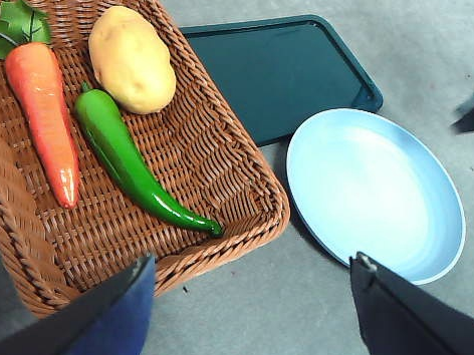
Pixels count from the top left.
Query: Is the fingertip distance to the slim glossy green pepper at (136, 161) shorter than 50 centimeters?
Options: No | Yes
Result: Yes
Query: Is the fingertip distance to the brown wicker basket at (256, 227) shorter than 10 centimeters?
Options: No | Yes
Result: No
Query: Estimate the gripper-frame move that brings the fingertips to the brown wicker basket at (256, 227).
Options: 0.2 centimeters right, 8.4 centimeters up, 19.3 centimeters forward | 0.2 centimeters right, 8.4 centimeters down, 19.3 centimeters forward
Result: 0.2 centimeters right, 8.4 centimeters down, 19.3 centimeters forward
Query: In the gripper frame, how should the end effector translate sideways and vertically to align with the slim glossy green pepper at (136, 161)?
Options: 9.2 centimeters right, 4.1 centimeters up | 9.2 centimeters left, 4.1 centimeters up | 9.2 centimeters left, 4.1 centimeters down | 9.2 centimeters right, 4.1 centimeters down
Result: 9.2 centimeters left, 4.1 centimeters down
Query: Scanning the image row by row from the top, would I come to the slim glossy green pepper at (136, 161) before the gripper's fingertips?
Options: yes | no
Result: yes
